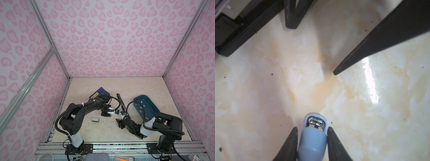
Prompt: Which one is deeper in the image, point (379, 117) or the small blue stapler near (312, 140)? Answer in a sentence.
Response: Point (379, 117) is further.

Prompt: Next, the distance between the small blue stapler near (312, 140) and point (333, 106). Use centimeters. Tell me briefly.
Response: Roughly 4.8 cm.

Prompt: Determine whether point (322, 61) is located at a distance greater than 7 cm from the camera.
Response: Yes

Prompt: Using depth, how far is point (360, 82) from point (322, 61)? Use centimeters. Tell me briefly.
Response: Looks like 5.1 cm.

Prompt: From the camera, how far is point (360, 82)? Use centimeters. Tell me briefly.
Response: Maybe 11.2 cm.

Prompt: Depth of point (383, 145) from the viewer? Use centimeters. Tell me briefly.
Response: Roughly 11.9 cm.

Prompt: Depth estimate for point (333, 106), please. Use centimeters. Tell me briefly.
Response: Looks like 11.4 cm.

Prompt: Give the depth of point (242, 77) relative to the camera. Use centimeters. Answer in a sentence.
Response: It's 11.0 cm away.

